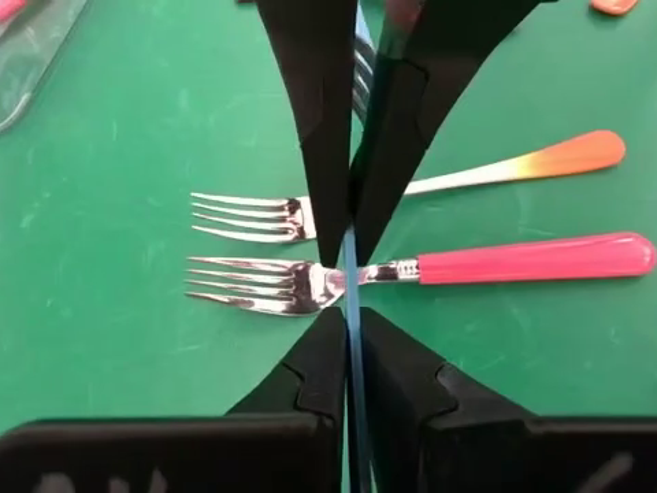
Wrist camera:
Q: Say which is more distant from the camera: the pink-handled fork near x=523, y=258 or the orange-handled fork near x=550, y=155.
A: orange-handled fork
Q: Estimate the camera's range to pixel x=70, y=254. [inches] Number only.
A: 8.7
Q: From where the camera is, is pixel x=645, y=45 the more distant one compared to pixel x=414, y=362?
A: Yep
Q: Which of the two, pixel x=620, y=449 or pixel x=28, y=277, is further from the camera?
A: pixel x=28, y=277
